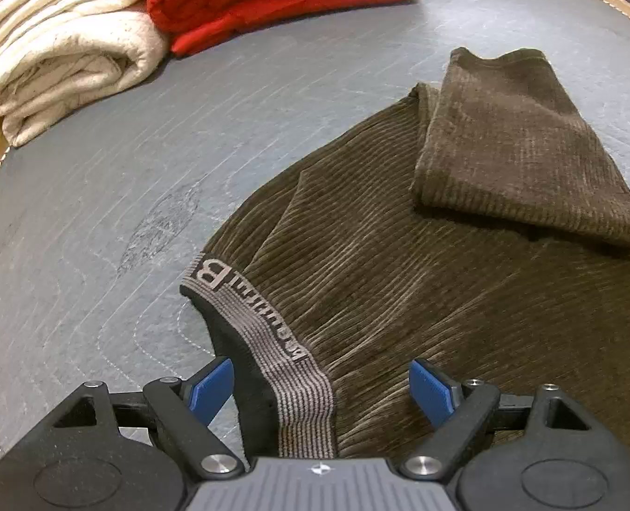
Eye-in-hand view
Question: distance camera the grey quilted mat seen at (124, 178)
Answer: 43.5 centimeters

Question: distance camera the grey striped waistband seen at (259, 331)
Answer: 24.9 centimeters

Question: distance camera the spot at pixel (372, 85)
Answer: 43.4 centimeters

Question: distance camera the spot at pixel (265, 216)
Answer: 30.7 centimeters

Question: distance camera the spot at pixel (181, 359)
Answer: 27.7 centimeters

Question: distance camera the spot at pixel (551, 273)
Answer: 23.2 centimeters

